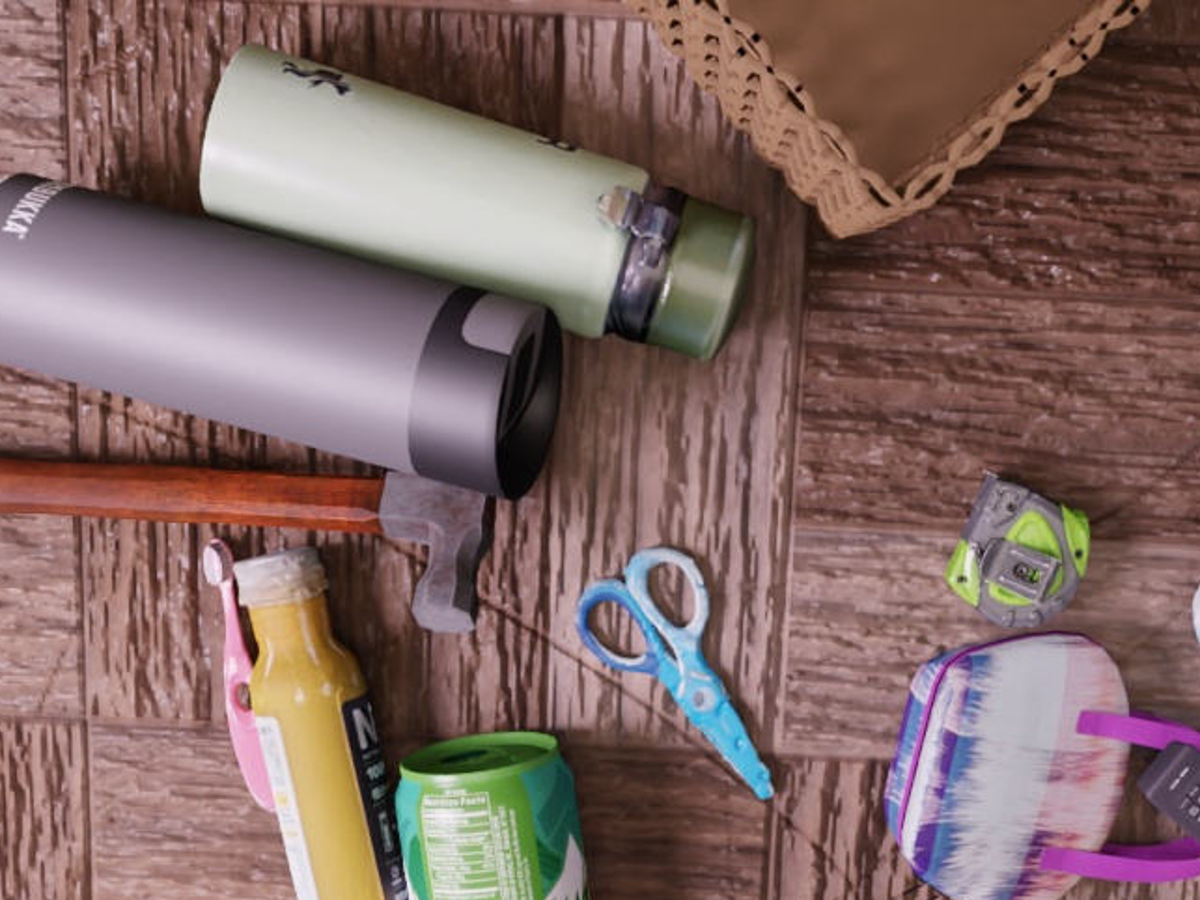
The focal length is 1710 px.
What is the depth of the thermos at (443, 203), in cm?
73.5
